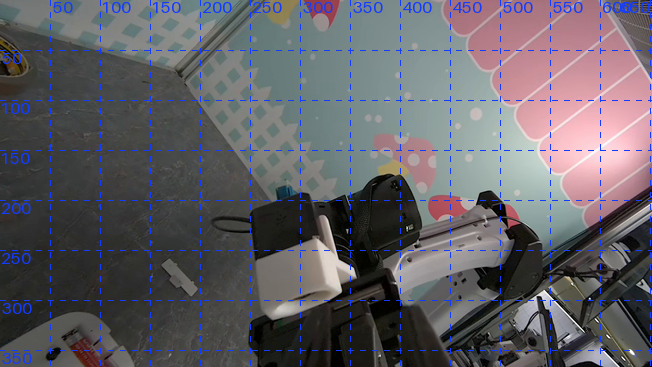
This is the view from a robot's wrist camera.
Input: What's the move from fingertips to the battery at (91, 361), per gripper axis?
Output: 22.9cm to the left, 15.8cm down and 8.0cm forward
